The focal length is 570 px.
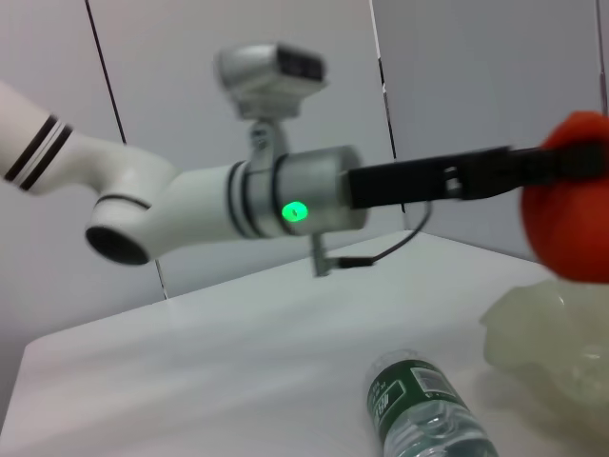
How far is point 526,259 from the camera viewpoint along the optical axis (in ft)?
2.345

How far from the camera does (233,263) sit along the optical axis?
0.886m

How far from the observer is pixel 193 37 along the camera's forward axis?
81.2cm

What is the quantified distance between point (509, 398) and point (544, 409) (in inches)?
1.09

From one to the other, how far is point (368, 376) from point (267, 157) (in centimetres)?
16.7

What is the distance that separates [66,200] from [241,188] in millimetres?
482

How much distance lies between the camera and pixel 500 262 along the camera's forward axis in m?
0.722

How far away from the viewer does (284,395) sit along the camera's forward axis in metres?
0.498

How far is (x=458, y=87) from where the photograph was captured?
2.460 feet

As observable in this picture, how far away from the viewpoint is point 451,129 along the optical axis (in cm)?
78.8

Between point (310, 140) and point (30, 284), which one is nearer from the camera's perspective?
point (30, 284)

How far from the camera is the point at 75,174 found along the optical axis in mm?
453

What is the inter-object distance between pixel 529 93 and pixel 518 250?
197mm

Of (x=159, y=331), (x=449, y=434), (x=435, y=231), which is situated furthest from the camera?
(x=435, y=231)

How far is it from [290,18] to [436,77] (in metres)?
0.233

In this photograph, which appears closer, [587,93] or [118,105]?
[587,93]

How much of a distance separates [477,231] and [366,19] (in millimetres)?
365

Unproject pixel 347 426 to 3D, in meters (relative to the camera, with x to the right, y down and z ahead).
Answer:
(0.028, 0.147, 0.436)

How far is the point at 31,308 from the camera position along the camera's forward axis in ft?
2.595

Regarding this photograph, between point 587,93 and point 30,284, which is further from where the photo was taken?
point 30,284

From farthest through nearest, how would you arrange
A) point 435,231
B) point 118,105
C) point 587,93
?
1. point 435,231
2. point 118,105
3. point 587,93

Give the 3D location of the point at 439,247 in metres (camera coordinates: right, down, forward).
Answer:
(0.185, 0.025, 0.834)

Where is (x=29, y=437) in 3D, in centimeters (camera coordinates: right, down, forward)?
(-24.8, 18.3, 51.2)
